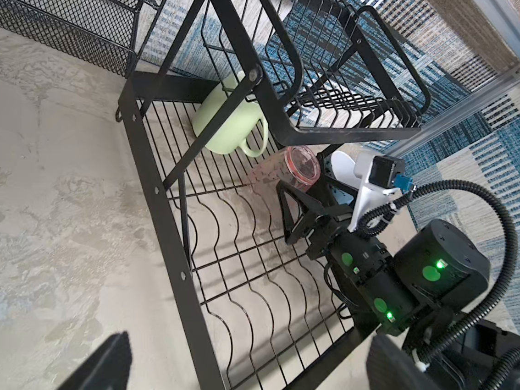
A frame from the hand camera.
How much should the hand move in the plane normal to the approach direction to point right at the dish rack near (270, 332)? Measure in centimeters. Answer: 2.6 centimeters right, 27.3 centimeters down
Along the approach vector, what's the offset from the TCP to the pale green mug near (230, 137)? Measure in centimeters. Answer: approx. 35.7 centimeters
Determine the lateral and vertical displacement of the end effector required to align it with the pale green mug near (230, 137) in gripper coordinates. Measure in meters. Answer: 0.029 meters left, 0.064 meters down
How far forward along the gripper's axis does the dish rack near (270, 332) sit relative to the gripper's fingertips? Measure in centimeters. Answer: approx. 21.8 centimeters
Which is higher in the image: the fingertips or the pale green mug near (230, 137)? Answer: the pale green mug near (230, 137)
